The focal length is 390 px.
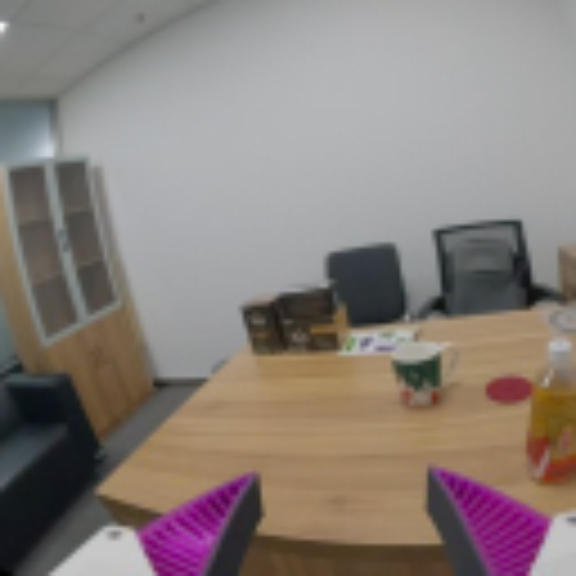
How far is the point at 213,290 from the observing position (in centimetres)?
256.0

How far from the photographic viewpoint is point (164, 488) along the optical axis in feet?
1.925

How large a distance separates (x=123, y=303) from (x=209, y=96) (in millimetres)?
1568

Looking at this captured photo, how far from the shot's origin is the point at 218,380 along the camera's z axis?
100.5 centimetres

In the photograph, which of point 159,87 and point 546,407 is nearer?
point 546,407

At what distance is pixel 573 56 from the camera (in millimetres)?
1437

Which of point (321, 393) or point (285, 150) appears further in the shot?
point (285, 150)

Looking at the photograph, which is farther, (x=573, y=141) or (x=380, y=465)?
(x=573, y=141)

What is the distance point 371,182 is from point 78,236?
1.914 metres

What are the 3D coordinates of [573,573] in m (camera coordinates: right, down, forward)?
(0.059, 0.061, 0.049)

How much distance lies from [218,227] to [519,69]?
2.006 meters

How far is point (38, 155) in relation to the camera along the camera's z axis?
98.11 inches

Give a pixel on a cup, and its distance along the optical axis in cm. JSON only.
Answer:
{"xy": [420, 375], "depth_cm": 63.2}

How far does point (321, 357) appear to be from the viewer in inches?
38.91

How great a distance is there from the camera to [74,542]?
1314 mm

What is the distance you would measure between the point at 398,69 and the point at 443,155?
1.767ft

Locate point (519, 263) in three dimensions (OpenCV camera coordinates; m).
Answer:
(0.961, -0.122, 1.445)

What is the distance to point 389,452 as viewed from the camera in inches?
21.62

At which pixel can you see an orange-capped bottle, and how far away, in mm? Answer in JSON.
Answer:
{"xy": [555, 411], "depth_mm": 353}
